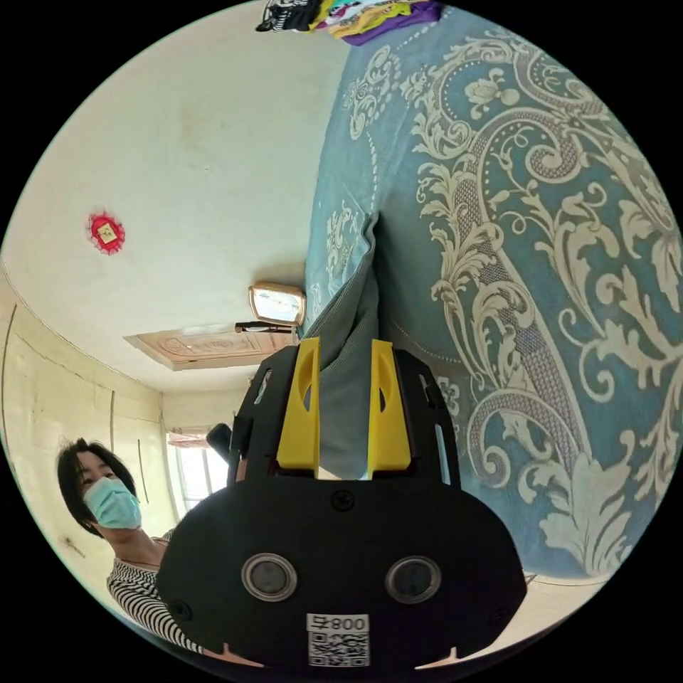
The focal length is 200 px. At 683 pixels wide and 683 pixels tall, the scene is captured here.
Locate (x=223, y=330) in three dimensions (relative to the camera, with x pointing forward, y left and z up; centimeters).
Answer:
(174.9, 115.0, 15.9)

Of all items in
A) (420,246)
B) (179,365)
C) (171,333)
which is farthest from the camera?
(179,365)

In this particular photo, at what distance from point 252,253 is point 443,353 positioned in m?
1.093

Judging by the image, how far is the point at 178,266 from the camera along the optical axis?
86.7cm

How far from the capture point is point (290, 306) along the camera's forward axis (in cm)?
132.3

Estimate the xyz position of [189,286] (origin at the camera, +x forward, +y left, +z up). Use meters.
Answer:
(1.035, 0.981, 0.389)

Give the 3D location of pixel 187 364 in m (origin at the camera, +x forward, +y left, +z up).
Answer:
(2.285, 2.142, -0.246)

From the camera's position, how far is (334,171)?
43.4cm

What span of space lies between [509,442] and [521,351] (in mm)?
63

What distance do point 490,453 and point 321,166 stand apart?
866 mm

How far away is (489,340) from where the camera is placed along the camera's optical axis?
0.122 meters

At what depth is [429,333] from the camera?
7.56 inches

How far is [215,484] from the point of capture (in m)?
2.778

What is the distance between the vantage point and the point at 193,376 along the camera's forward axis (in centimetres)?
254.0

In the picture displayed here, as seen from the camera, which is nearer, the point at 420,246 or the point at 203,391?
the point at 420,246

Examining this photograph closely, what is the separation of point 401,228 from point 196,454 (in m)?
4.501

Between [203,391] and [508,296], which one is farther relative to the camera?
[203,391]

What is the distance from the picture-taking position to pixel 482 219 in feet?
0.353

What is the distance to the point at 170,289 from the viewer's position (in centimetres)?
99.6

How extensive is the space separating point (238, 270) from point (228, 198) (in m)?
0.465

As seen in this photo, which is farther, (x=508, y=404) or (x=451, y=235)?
(x=451, y=235)

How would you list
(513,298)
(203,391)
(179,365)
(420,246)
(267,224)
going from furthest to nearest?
(203,391) > (179,365) > (267,224) > (420,246) > (513,298)

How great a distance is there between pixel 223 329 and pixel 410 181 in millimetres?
1983
